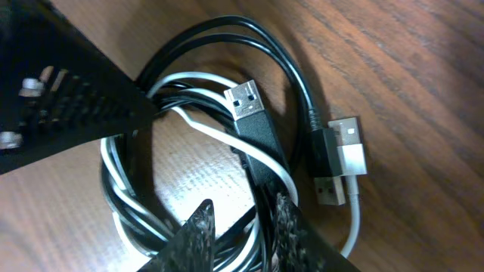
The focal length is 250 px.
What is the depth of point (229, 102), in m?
0.12
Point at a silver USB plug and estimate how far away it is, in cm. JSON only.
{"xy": [243, 97], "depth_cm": 11.5}
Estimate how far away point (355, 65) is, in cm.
11.6
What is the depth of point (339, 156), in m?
0.11
